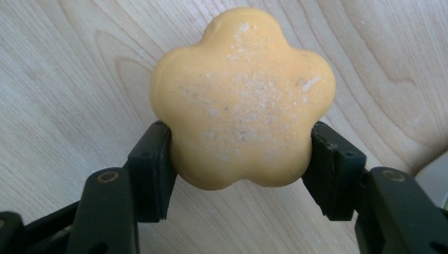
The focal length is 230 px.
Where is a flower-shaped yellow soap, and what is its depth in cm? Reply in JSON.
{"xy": [243, 88], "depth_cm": 6.9}
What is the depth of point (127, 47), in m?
0.112
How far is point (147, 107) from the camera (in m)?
0.118
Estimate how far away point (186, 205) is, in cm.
13.2
